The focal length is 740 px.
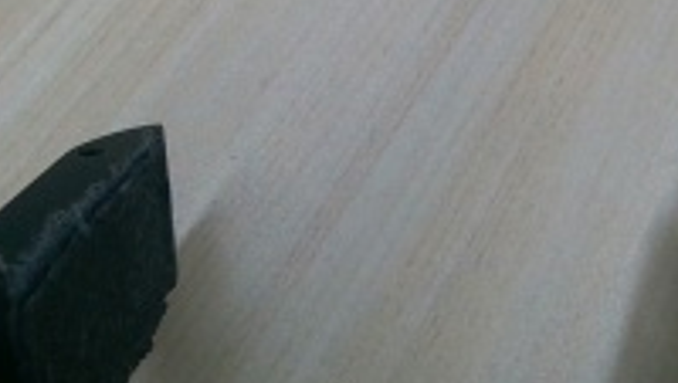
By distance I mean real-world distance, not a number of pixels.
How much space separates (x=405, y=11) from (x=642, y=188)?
0.157ft

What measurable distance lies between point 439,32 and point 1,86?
71mm

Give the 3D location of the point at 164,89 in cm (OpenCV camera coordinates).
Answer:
(-2.8, -1.6, 11.9)

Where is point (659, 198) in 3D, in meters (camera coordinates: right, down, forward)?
(0.048, 0.001, 0.106)

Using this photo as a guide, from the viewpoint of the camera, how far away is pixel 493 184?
4.29 inches

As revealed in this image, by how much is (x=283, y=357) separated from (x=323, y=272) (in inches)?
0.50

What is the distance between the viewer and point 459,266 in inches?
4.13

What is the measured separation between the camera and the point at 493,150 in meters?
0.111

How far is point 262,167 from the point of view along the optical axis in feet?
0.370

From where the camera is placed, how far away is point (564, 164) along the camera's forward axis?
11.0cm

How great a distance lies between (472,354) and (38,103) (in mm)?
77

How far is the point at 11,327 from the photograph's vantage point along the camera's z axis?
0.062m

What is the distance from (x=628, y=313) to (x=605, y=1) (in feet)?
0.175

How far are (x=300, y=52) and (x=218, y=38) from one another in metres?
0.014

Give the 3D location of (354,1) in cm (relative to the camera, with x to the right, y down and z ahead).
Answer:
(0.3, -3.2, 12.3)

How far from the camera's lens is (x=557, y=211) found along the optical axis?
10.7 centimetres

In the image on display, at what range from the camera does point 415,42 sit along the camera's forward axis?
0.120 m

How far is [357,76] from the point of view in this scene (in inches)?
4.63
